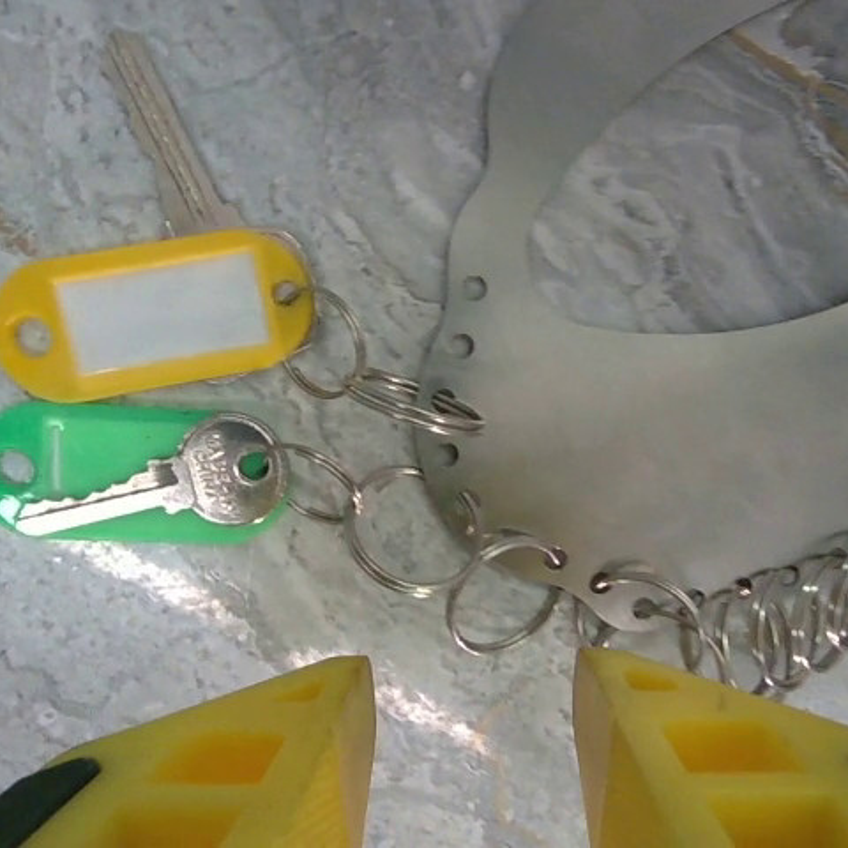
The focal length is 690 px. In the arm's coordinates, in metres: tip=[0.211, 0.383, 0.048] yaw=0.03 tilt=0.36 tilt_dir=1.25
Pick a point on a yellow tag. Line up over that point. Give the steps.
Yellow tag: pixel (149, 318)
Going straight down, the gripper lands at: (452, 603)
Gap right in the picture ≈ -0.047 m
Gap up in the picture ≈ 0.051 m
Picture right, in the arm's axes = (cos(yaw), sin(yaw)) = (cos(0.03), sin(0.03)) = (1.000, 0.030)
Picture up, in the arm's axes = (-sin(yaw), cos(yaw)) = (-0.030, 1.000)
Move = gap right * picture right + gap up * picture up = -0.047 * (1.000, 0.030) + 0.051 * (-0.030, 1.000) = (-0.049, 0.050) m
Target = tip + move = (0.211, 0.383) + (-0.049, 0.050) = (0.162, 0.433) m
Distance to move = sqrt((-0.049)^2 + 0.050^2) = 0.070 m
Lined up to begin with (within 0.02 m)? 0.070 >= 0.02, so no
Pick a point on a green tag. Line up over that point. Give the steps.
Green tag: pixel (99, 449)
Going straight down, the gripper lands at: (452, 603)
Gap right in the picture ≈ -0.056 m
Gap up in the picture ≈ 0.031 m
Picture right, in the arm's axes = (cos(yaw), sin(yaw)) = (cos(0.03), sin(0.03)) = (1.000, 0.030)
Picture up, in the arm's axes = (-sin(yaw), cos(yaw)) = (-0.030, 1.000)
Move = gap right * picture right + gap up * picture up = -0.056 * (1.000, 0.030) + 0.031 * (-0.030, 1.000) = (-0.057, 0.029) m
Target = tip + move = (0.211, 0.383) + (-0.057, 0.029) = (0.154, 0.412) m
Distance to move = sqrt((-0.057)^2 + 0.029^2) = 0.064 m
Lined up to begin with (within 0.02 m)? 0.064 >= 0.02, so no
